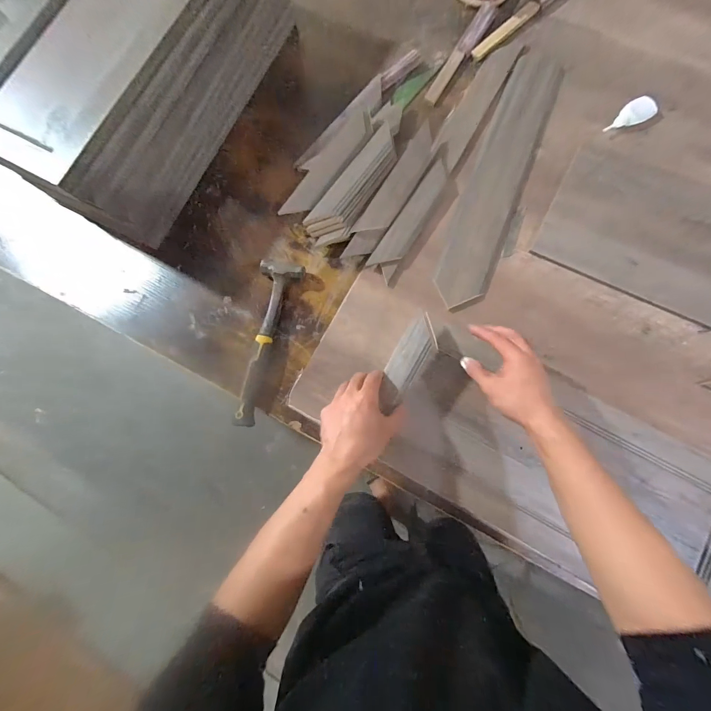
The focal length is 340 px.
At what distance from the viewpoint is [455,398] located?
0.524m

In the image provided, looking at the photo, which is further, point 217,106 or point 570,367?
point 217,106

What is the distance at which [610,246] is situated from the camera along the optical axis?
541 millimetres

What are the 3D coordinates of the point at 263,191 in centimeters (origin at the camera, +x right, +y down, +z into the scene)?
(-16.8, -29.9, 61.2)

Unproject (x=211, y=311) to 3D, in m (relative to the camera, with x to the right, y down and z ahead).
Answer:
(-0.251, -0.076, 0.585)

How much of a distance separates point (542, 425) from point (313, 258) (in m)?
0.433

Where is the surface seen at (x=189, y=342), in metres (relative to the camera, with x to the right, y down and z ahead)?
(-0.288, -0.023, 0.584)

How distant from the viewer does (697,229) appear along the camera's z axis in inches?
21.00

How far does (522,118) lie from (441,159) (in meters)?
0.157

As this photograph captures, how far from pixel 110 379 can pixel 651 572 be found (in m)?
2.268

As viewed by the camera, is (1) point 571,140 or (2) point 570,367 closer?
(2) point 570,367

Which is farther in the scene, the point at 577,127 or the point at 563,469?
the point at 577,127

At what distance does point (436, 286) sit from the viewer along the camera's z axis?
558 mm

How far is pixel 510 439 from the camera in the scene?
506 millimetres

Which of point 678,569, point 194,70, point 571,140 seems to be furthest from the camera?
point 571,140

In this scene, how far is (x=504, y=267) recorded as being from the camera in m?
0.554

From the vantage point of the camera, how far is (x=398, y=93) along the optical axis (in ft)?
2.026

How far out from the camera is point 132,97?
0.463m

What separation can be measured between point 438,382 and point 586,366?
0.235 meters

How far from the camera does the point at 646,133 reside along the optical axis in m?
0.575

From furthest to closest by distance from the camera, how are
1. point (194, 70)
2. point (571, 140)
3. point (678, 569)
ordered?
point (571, 140)
point (194, 70)
point (678, 569)

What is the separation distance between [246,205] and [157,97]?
7.25 inches

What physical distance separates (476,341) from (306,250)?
12.90 inches
